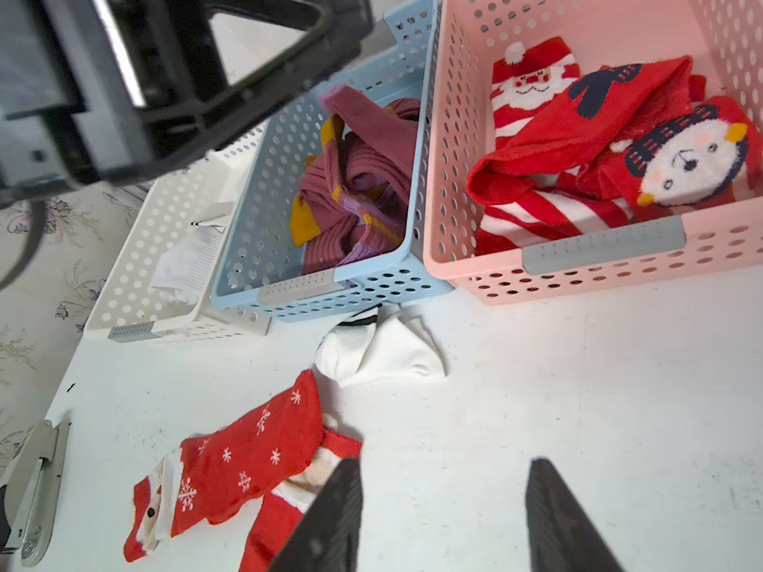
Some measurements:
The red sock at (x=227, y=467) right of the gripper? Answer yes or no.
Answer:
No.
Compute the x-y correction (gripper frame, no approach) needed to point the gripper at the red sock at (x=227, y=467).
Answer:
7.4 inches left, 9.6 inches down.
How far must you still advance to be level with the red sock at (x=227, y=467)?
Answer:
Approximately 7.3 inches.
